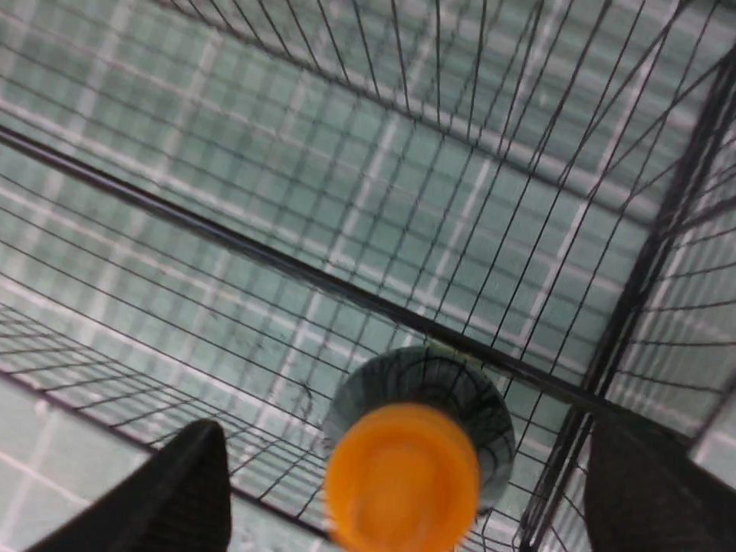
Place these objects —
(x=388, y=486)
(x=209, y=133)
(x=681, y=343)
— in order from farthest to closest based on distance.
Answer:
(x=209, y=133), (x=681, y=343), (x=388, y=486)

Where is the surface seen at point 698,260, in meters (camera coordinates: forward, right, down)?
(0.313, 0.150, -0.007)

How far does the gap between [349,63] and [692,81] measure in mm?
155

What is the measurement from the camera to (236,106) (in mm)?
339

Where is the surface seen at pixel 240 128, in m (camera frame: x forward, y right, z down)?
(0.340, -0.062, -0.071)

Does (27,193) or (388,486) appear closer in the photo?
(388,486)

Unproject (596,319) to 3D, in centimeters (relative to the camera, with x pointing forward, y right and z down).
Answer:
(31.8, 10.5, 2.0)

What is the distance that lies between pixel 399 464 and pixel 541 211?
20.9 cm

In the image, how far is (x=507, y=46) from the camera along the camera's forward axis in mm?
321

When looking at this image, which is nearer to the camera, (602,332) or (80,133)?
(602,332)

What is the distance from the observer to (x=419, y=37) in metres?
0.325

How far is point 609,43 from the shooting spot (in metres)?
0.315

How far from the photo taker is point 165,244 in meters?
0.348

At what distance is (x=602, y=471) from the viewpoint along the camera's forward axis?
4.21 inches

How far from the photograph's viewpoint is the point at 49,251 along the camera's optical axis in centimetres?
35.7

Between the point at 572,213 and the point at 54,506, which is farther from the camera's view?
the point at 54,506

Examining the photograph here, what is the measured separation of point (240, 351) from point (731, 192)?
240 millimetres

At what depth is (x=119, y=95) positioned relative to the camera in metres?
0.348

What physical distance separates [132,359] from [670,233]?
0.265m

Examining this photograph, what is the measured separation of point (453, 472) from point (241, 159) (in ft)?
0.777

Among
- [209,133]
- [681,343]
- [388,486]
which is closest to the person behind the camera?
[388,486]

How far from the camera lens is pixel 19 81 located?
0.355 metres

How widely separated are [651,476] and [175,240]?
0.956ft
